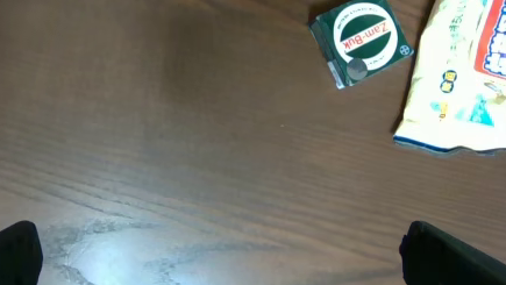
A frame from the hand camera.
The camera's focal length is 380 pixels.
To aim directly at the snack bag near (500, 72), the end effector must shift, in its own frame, down.
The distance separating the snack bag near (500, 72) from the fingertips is 0.308 metres.
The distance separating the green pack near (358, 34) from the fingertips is 0.257 metres.
